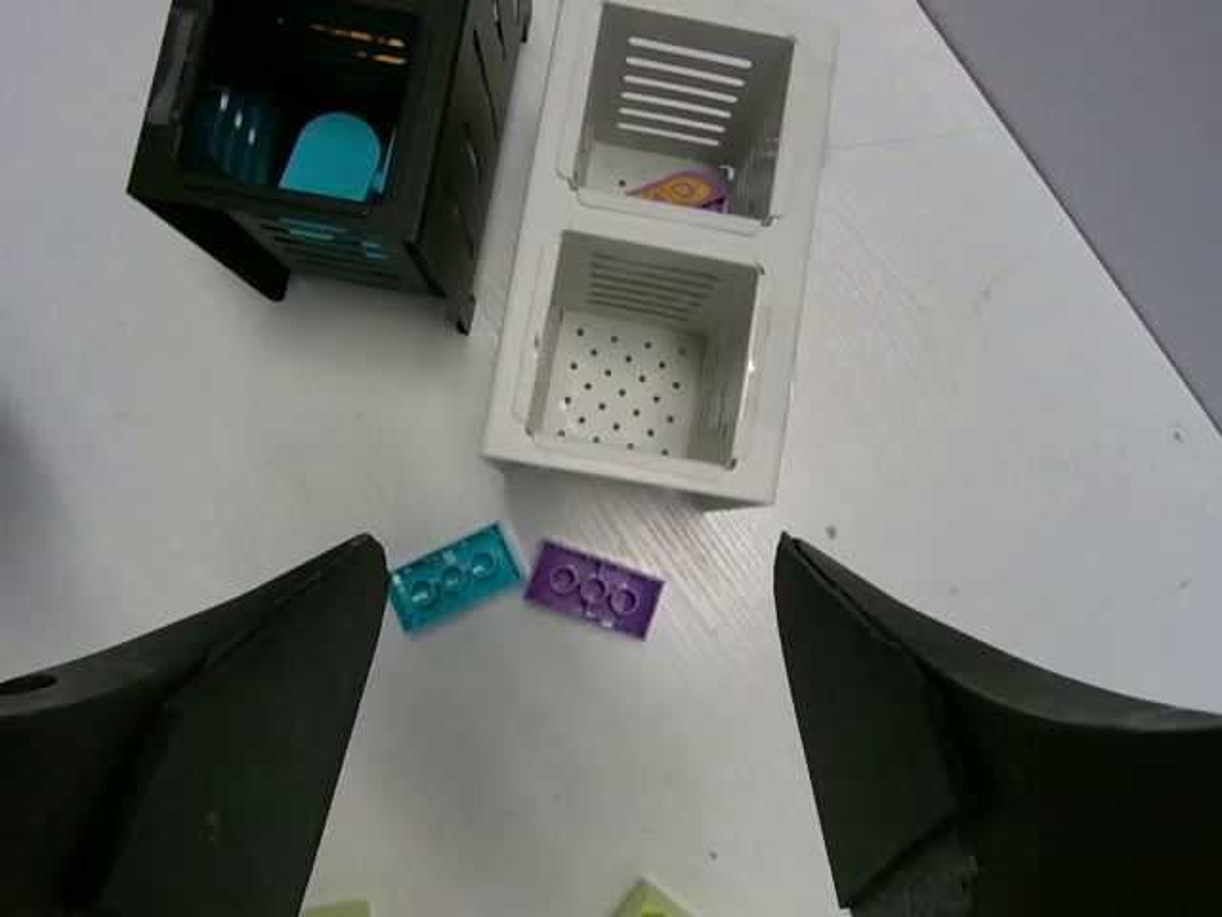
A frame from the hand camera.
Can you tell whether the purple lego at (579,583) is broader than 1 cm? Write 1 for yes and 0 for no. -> 1
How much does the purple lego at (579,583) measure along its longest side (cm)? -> 6.4 cm
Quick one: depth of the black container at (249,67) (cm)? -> 30.2 cm
